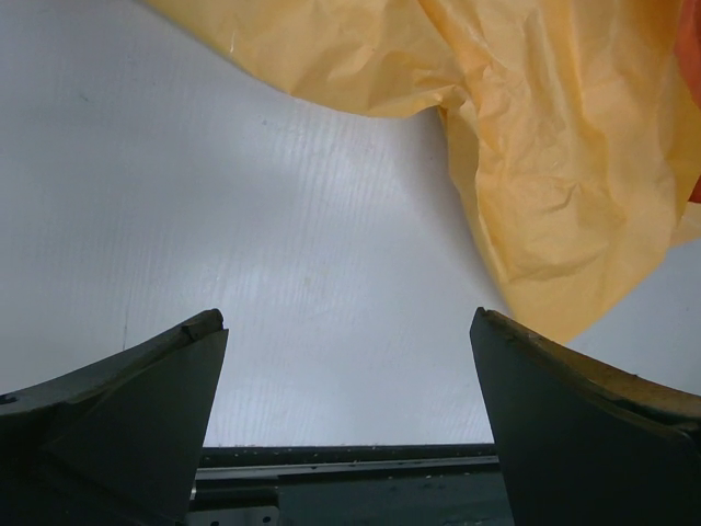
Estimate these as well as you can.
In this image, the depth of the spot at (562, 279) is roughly 30.6 cm.
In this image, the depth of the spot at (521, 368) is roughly 10.7 cm.
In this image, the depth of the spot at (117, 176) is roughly 22.8 cm.
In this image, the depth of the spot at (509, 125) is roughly 23.2 cm.
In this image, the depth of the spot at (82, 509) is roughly 7.2 cm.
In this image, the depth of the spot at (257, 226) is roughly 26.2 cm.
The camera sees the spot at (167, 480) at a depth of 10.3 cm.
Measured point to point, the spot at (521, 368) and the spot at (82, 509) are 9.6 cm apart.
